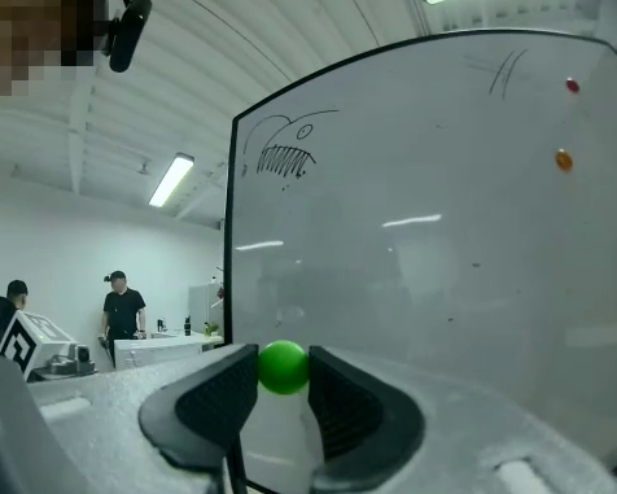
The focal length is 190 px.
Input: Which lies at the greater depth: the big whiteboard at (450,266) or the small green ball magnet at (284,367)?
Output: The big whiteboard is more distant.
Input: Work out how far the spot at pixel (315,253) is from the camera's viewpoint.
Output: I'd estimate 11.5 inches.
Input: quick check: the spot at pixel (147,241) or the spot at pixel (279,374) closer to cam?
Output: The spot at pixel (279,374), it seems.
